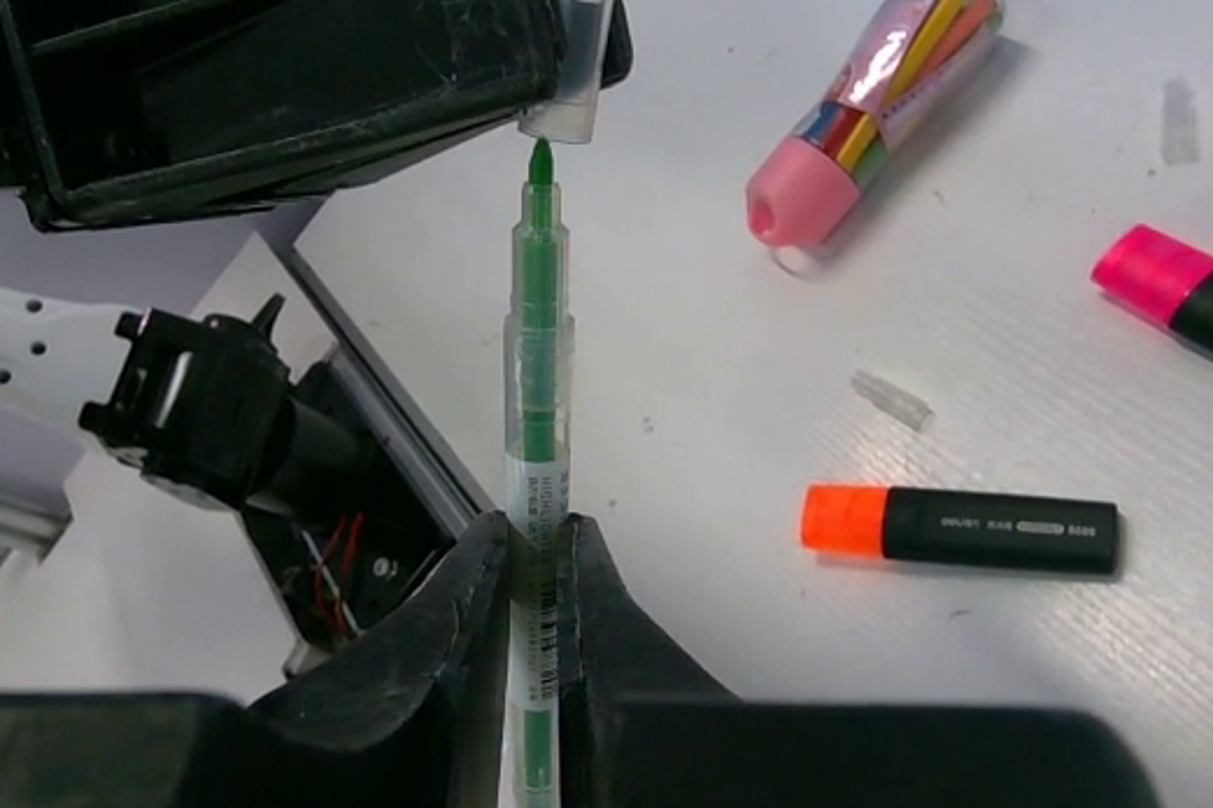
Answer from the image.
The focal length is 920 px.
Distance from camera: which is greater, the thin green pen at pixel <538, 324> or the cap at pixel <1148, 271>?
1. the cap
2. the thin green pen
1
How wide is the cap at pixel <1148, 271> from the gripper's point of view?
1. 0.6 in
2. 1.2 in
2
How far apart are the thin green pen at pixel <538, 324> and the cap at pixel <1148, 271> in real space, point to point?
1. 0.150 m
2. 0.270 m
2
